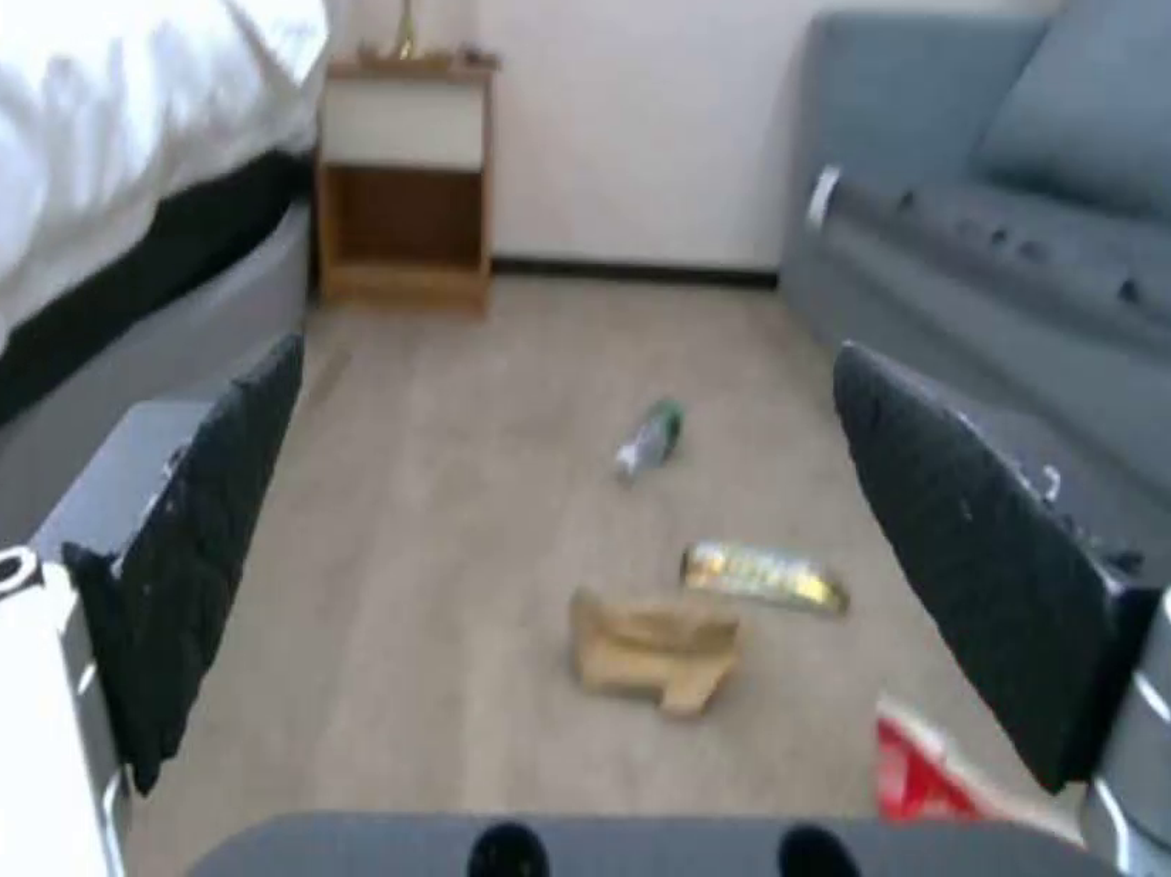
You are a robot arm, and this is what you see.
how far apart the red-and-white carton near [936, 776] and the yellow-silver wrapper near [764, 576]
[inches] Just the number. 12.6
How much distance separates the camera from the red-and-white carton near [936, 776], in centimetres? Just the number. 60.3
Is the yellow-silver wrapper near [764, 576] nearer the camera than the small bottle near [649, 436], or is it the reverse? yellow-silver wrapper
